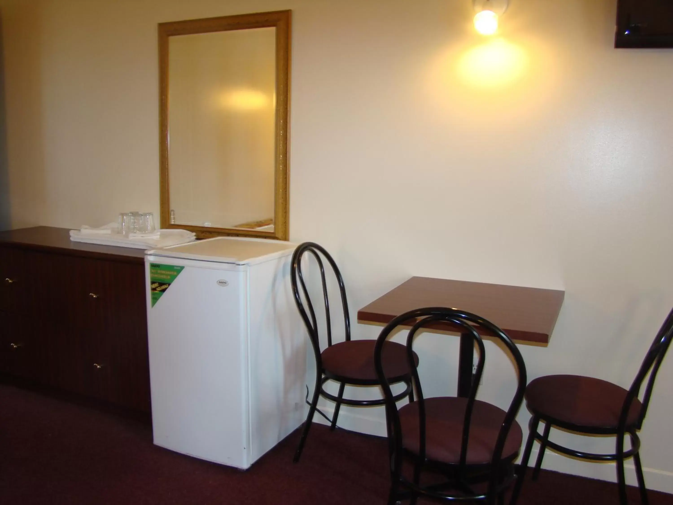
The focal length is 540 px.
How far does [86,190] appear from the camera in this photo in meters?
3.15

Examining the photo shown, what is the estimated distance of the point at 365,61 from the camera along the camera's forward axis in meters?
2.35

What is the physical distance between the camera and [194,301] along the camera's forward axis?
2154 millimetres

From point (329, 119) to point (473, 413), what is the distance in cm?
140

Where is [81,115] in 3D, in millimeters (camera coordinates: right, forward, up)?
(-1459, 3100, 785)

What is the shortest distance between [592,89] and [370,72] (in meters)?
0.88

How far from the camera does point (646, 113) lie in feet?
6.41

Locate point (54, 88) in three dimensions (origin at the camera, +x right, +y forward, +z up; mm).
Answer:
(-1644, 3160, 959)

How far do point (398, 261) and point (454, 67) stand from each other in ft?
2.74

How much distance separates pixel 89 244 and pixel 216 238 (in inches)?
25.1

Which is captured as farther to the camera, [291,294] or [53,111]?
[53,111]

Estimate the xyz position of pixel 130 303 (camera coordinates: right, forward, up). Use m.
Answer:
(-0.93, 2.44, -0.23)

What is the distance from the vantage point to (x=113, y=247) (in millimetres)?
2635

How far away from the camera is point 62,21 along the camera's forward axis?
308 cm

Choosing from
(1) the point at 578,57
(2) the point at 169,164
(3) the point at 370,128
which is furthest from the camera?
(2) the point at 169,164

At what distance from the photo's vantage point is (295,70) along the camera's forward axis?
2.47m

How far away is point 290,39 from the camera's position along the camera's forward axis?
2.45 metres

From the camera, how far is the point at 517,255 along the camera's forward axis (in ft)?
7.18

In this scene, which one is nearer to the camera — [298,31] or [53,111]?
[298,31]

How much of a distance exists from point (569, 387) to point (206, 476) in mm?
1425

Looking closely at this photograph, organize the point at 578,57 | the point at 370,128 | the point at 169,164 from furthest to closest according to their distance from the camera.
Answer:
the point at 169,164 → the point at 370,128 → the point at 578,57

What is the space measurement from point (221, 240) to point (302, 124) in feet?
2.20
